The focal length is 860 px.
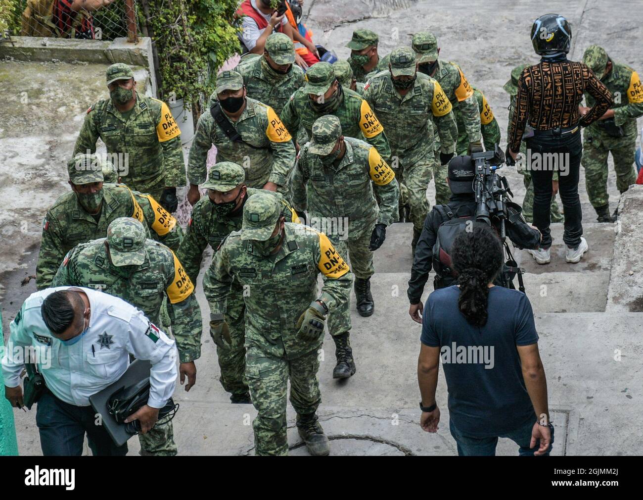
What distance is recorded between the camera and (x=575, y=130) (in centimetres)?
702

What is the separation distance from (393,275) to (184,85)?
3.57 meters

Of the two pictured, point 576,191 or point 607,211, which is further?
point 607,211

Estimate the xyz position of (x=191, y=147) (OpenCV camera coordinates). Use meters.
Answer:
(-1.12, -0.89, 7.43)

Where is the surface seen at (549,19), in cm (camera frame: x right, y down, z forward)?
(171, -173, 646)

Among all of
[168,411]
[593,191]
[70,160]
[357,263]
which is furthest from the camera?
[593,191]

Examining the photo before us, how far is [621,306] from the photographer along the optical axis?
6.38m

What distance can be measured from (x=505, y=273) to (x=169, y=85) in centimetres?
596

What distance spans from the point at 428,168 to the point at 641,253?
80.9 inches

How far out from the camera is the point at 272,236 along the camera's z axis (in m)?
5.11

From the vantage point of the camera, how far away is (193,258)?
6.23 m

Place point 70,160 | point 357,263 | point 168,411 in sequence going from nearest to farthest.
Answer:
point 168,411 < point 70,160 < point 357,263

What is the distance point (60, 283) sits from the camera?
5.24m

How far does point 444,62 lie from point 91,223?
164 inches

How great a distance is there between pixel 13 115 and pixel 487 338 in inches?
282

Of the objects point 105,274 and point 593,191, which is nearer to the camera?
point 105,274

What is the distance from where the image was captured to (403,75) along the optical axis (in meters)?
7.55

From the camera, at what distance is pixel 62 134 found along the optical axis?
930cm

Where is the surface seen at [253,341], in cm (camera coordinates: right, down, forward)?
(-43, 57, 538)

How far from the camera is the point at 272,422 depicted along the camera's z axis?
5215 millimetres

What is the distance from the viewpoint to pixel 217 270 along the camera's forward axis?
5.45 meters

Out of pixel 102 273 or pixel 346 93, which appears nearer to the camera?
pixel 102 273

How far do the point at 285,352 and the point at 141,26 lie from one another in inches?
228
